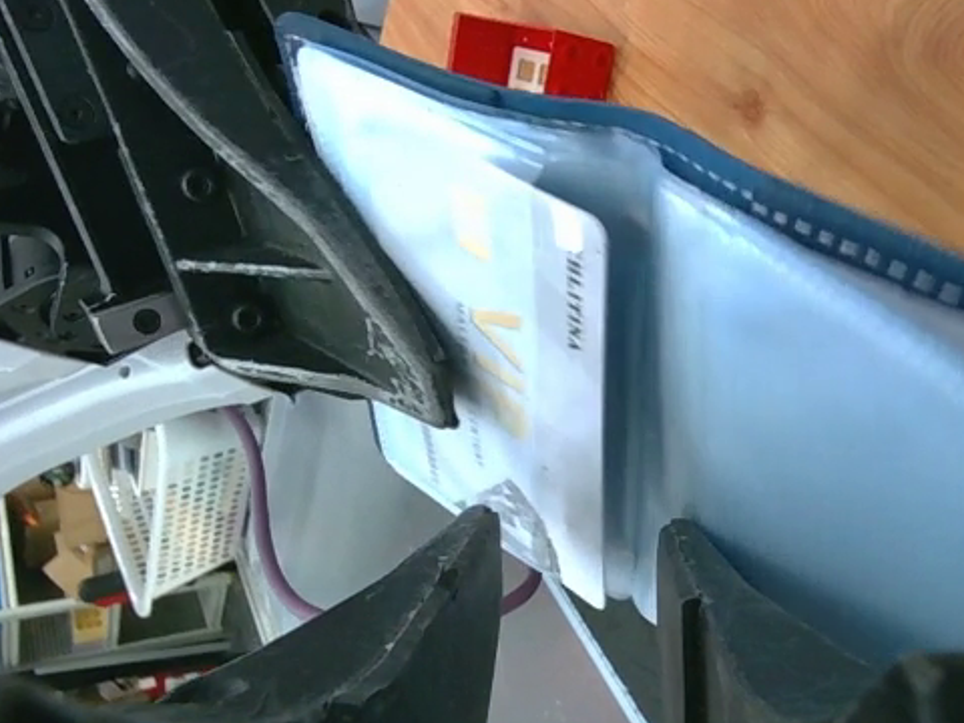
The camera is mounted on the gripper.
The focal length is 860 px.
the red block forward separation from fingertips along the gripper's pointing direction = 11.9 inches
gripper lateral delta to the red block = left: 1.4 inches
